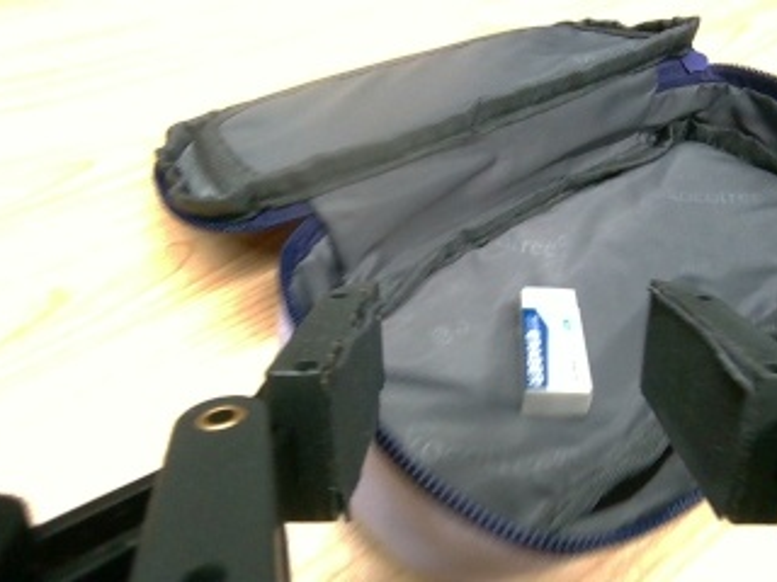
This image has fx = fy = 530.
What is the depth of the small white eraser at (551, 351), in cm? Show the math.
Physical span ≈ 1.8 cm
Edge pixels: (524, 352), (587, 350)
Span in the image = √((587 - 524)² + (352 - 350)²) = 63 px
Depth = focal length × physical span / span in the image = 530 × 1.8 / 63 = 15.1 cm
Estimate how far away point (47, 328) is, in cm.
16.6
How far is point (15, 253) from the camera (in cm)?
18.2
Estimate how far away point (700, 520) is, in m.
0.148
